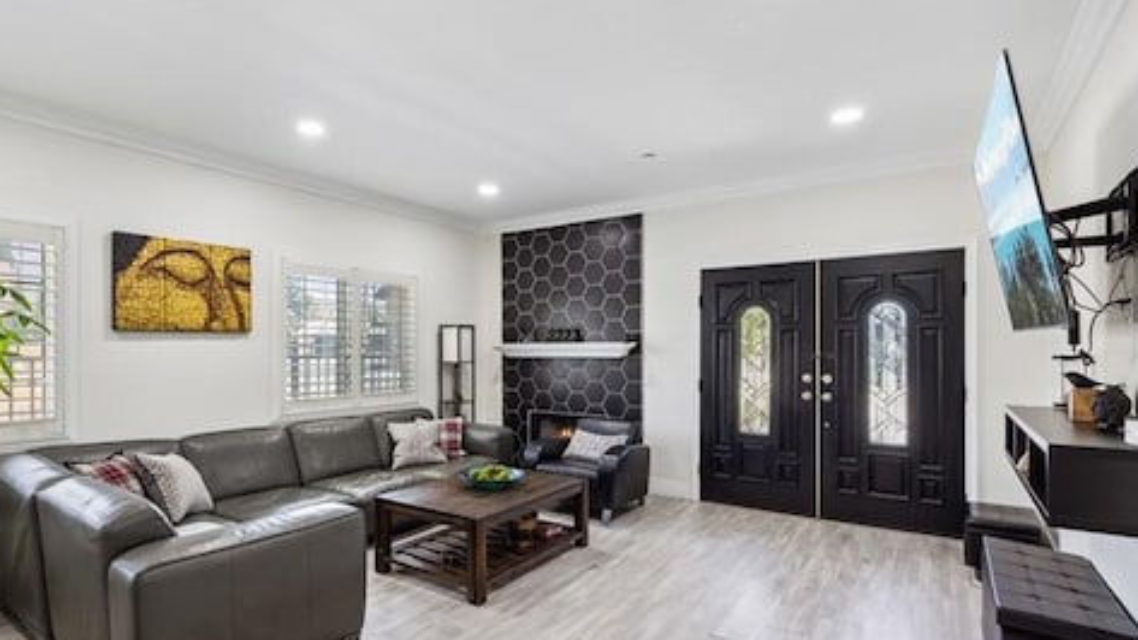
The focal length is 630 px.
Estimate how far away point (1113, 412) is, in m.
2.023
